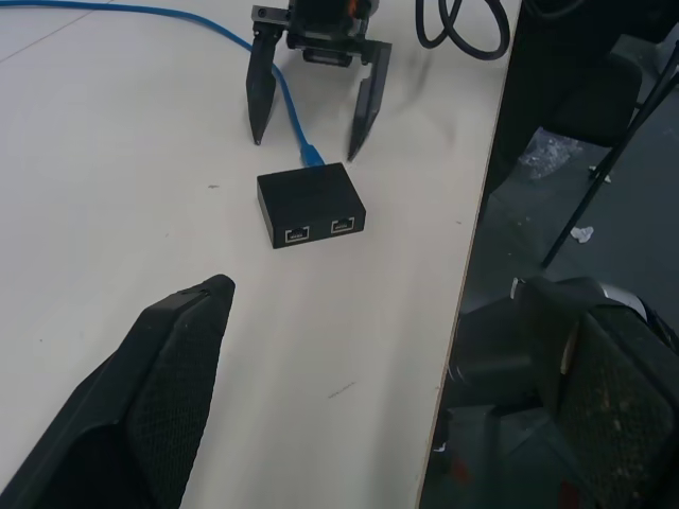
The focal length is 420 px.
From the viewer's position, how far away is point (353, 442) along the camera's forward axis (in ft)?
0.59

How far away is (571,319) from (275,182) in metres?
0.19

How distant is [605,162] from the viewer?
3.419ft

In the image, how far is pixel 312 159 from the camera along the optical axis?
0.27 m

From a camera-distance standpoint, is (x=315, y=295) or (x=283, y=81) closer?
(x=315, y=295)

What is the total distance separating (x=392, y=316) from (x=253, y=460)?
94mm

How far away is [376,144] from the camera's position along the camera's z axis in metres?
0.29

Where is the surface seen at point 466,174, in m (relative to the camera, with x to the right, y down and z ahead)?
(0.086, -0.056, 0.285)

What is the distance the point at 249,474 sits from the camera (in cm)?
16.6

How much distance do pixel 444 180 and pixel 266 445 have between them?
0.20 m

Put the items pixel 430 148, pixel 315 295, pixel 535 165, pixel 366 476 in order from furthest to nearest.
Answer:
pixel 535 165, pixel 430 148, pixel 315 295, pixel 366 476

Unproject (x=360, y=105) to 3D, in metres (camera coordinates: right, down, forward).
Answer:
(0.014, -0.101, 0.280)

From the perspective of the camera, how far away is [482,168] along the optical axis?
0.29 m

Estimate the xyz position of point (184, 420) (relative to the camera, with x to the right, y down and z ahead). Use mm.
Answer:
(-27, 29, 73)

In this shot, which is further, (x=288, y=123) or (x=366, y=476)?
(x=288, y=123)

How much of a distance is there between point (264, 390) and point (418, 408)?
0.230 feet

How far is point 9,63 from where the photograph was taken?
0.32 metres

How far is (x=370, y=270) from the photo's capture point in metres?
0.23

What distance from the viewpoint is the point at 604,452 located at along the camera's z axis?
0.07 metres

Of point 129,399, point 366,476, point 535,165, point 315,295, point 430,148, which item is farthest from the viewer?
point 535,165

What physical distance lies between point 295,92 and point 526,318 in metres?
0.28
